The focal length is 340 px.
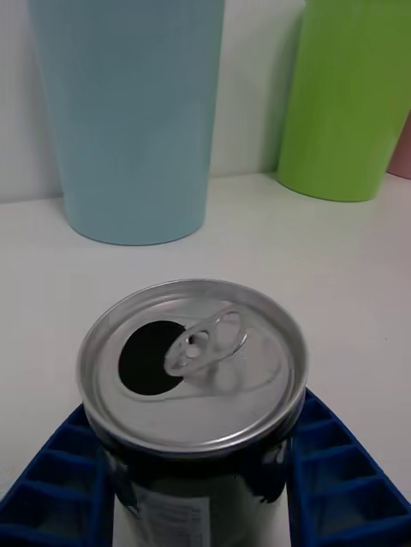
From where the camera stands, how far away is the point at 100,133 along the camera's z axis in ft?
0.86

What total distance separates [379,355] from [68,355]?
0.20 metres

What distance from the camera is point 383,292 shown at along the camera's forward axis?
277mm

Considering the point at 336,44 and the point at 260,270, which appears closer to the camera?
the point at 260,270

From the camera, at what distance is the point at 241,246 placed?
333mm

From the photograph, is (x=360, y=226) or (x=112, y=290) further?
(x=360, y=226)

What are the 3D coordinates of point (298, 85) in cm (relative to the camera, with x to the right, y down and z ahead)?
(12.1, -24.5, 42.9)

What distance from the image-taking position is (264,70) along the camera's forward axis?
450mm

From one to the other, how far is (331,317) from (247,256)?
3.95 inches

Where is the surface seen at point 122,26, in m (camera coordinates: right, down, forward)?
(-0.054, -0.165, 0.221)

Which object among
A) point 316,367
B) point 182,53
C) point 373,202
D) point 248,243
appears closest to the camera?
point 316,367

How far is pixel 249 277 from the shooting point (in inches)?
11.26

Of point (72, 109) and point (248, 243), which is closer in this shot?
point (72, 109)

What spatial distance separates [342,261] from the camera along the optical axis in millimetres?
317

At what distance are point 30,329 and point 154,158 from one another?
16.2 cm

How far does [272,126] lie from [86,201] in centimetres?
32.8

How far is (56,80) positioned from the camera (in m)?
0.25

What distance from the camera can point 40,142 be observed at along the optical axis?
1.221ft

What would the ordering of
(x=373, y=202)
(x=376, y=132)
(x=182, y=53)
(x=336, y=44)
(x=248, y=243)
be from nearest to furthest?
(x=182, y=53), (x=248, y=243), (x=336, y=44), (x=376, y=132), (x=373, y=202)

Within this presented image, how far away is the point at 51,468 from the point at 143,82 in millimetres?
245

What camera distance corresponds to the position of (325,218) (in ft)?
1.33

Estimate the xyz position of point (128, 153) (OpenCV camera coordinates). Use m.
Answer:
(-0.062, -0.099, 0.271)

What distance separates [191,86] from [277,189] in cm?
25.0
